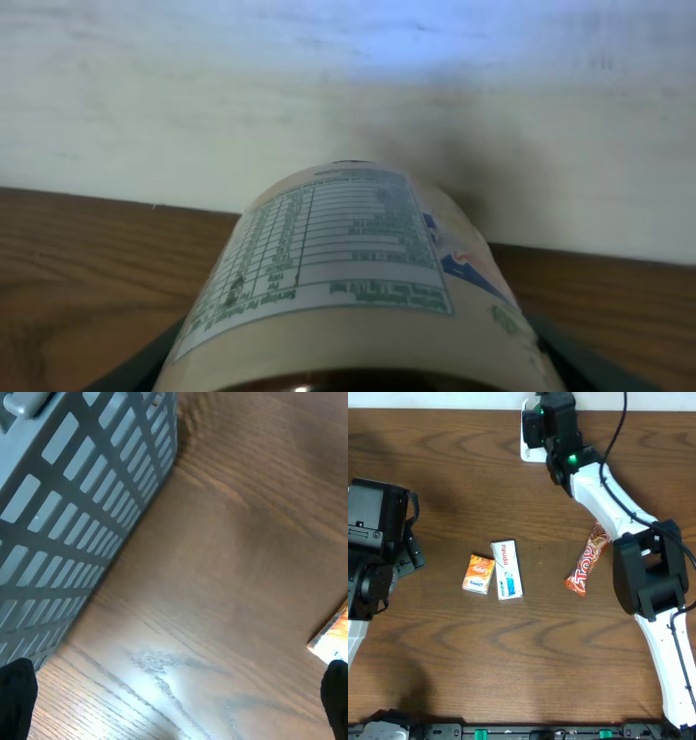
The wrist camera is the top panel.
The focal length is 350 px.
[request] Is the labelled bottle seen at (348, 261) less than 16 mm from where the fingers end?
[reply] No.
